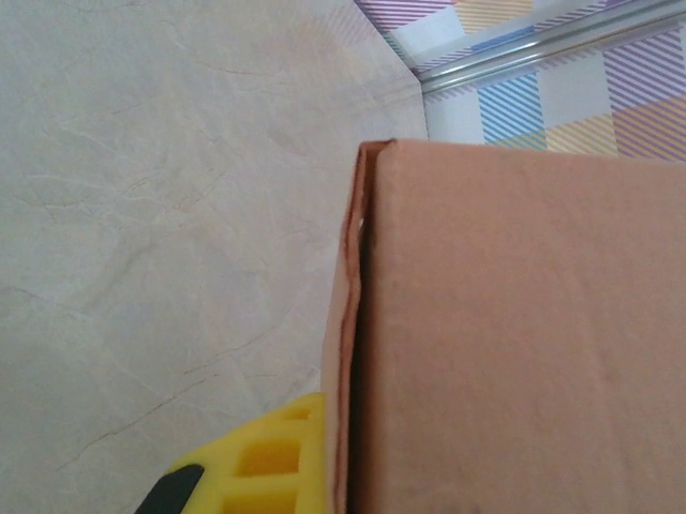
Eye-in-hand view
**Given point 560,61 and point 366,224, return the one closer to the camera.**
point 366,224

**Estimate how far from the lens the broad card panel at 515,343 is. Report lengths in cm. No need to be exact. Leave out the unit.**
5

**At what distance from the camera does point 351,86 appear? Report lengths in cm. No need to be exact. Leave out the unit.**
39

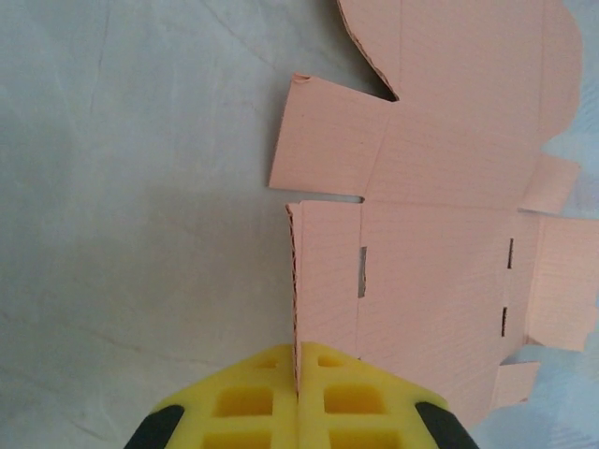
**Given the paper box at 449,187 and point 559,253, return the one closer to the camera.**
paper box at 449,187

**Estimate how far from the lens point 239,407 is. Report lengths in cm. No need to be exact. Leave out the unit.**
7

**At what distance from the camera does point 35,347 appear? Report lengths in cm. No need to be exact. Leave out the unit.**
8

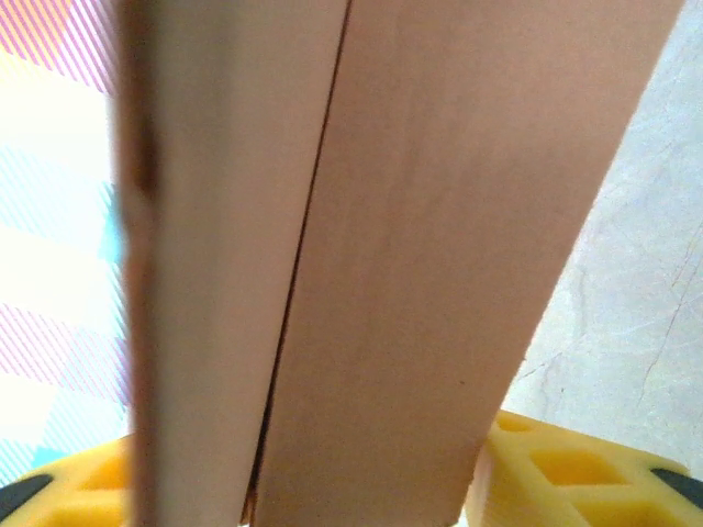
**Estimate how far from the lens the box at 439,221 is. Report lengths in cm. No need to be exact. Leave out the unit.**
6

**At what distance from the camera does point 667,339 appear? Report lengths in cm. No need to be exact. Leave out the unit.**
19

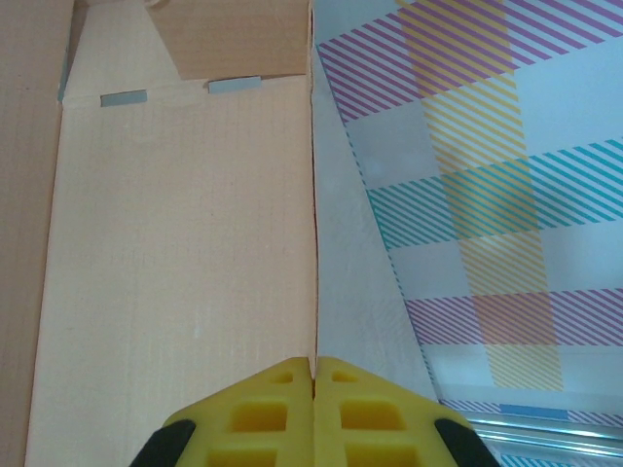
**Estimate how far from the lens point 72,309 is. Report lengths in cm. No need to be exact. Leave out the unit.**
14

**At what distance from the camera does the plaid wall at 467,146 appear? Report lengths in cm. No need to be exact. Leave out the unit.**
40

